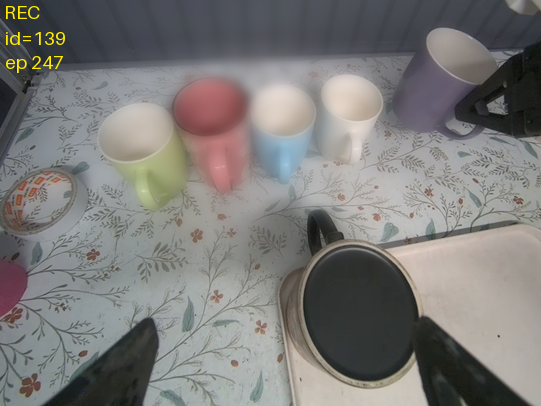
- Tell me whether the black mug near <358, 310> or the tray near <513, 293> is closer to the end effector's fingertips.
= black mug
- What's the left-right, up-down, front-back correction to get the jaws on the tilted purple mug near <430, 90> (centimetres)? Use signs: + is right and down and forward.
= (+16.9, -4.6, +24.3)
